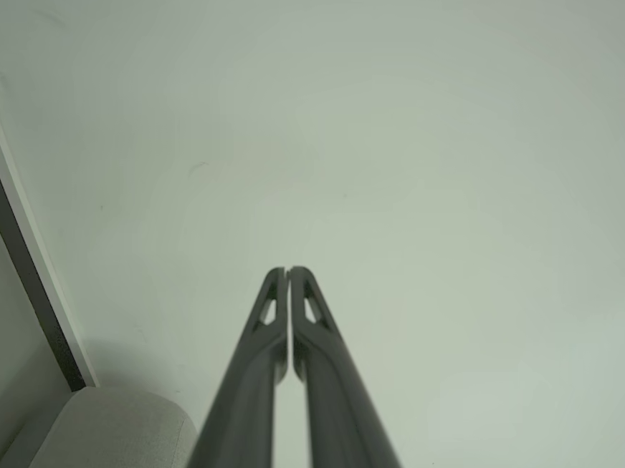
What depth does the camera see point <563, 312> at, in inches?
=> Depth: 29.6 inches.
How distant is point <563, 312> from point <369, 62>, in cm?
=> I'd say 64.6 centimetres.
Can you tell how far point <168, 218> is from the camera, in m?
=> Depth: 0.594 metres.
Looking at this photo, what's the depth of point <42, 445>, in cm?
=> About 52.2 centimetres from the camera.
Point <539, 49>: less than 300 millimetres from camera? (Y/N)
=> N
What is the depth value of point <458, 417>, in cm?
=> Depth: 90.2 centimetres.
